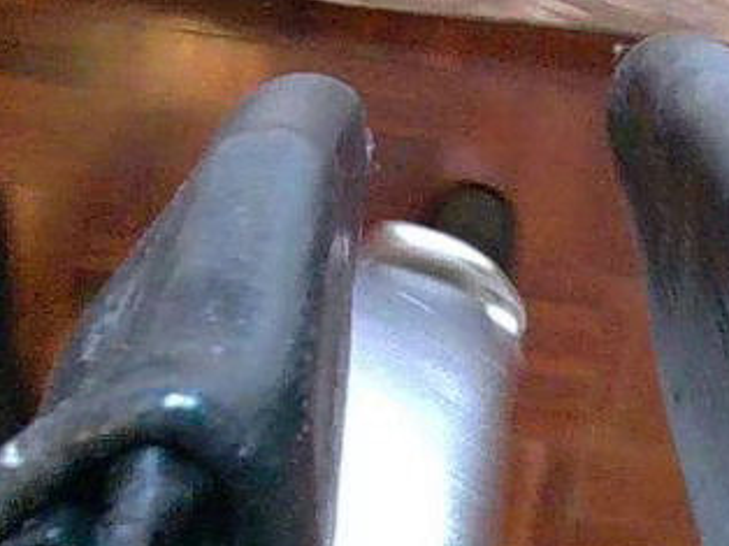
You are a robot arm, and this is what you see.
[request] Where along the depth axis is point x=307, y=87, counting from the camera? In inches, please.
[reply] It's 3.4 in away.
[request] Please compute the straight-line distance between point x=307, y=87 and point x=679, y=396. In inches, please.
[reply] Close to 1.8 in.
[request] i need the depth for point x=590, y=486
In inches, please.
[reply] 28.0 in or so.
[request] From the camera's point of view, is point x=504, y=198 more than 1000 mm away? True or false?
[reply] False.
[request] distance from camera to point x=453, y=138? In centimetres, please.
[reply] Somewhere near 66.2 cm.
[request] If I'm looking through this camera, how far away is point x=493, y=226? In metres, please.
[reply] I'd say 0.629 m.
